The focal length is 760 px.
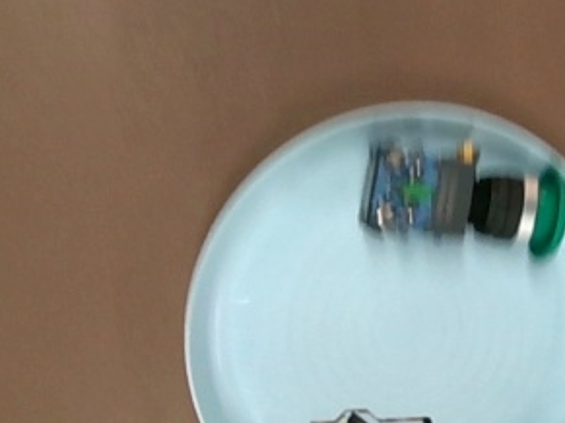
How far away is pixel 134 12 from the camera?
1.009 feet

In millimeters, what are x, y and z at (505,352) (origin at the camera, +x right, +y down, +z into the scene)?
(97, 61, 321)

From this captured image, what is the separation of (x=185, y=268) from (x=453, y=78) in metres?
0.138

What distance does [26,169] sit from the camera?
0.310m

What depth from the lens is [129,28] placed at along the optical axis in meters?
0.308

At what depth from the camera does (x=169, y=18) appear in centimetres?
30.8

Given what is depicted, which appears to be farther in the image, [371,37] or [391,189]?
[371,37]

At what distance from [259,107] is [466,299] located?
0.120 meters

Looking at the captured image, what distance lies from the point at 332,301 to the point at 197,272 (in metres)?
0.060

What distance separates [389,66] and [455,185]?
6.2 centimetres

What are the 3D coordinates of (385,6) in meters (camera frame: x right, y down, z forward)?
(0.043, -0.085, 0.312)

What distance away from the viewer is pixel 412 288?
0.317 m

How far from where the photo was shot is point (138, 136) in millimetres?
311

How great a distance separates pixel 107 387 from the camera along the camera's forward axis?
0.317 metres

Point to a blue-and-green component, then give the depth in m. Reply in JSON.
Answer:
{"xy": [463, 198], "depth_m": 0.286}

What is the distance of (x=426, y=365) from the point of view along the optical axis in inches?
12.59

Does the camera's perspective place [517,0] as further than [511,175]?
Yes
